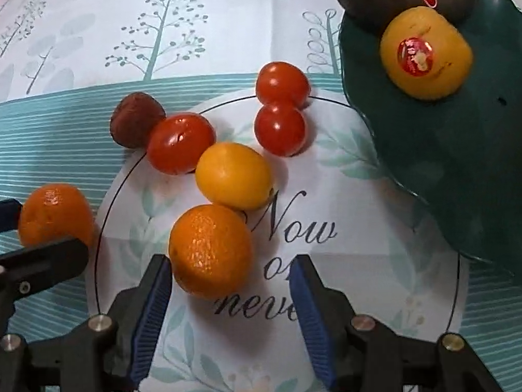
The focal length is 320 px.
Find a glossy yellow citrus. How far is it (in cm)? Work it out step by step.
Pixel: (233, 175)
Endpoints: (196, 165), (272, 186)
Apparent size = sqrt((272 - 196)^2 + (186 - 165)^2) = 79 px
True size ≈ 3.6 cm
Distance from the camera = focal length * true size / apparent size = 320 * 3.6 / 79 = 14.6 cm
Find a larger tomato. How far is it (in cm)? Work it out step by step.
Pixel: (178, 139)
Endpoints: (157, 169), (199, 115)
Apparent size = sqrt((199 - 157)^2 + (169 - 115)^2) = 68 px
True size ≈ 3.5 cm
Distance from the camera = focal length * true size / apparent size = 320 * 3.5 / 68 = 16.5 cm
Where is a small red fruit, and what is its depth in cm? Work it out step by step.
Pixel: (279, 123)
Endpoints: (280, 102), (280, 156)
Apparent size = 156 - 102 = 54 px
True size ≈ 2.7 cm
Distance from the camera = focal length * true size / apparent size = 320 * 2.7 / 54 = 16.0 cm
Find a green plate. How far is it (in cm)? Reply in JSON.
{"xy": [472, 153], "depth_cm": 13.9}
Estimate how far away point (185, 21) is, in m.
0.229
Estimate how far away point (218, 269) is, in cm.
11.7
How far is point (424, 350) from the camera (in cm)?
6.4
